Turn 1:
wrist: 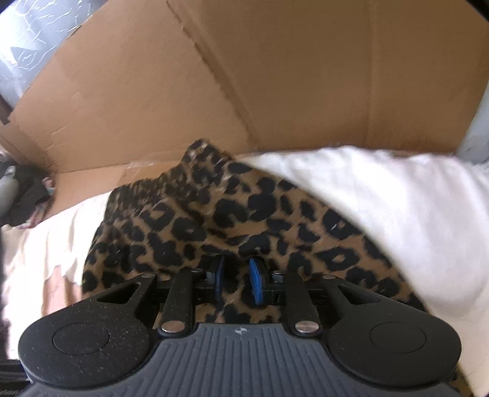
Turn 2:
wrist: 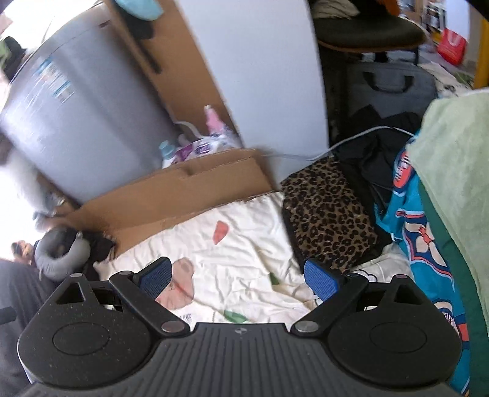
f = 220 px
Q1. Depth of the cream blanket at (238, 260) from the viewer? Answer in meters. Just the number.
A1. 0.658

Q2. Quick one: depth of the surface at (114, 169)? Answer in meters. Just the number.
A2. 0.689

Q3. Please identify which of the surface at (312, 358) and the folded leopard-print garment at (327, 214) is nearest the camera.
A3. surface at (312, 358)

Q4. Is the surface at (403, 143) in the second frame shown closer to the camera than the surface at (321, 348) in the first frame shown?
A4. No.

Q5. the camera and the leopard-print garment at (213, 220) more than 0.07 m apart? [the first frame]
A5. Yes.

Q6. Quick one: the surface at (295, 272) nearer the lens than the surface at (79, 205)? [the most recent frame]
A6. Yes.

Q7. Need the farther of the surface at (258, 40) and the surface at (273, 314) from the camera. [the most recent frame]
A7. surface at (273, 314)

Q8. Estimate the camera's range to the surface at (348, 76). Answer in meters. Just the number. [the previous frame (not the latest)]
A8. 0.130

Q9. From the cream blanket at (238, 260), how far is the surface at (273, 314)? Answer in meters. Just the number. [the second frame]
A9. 0.192

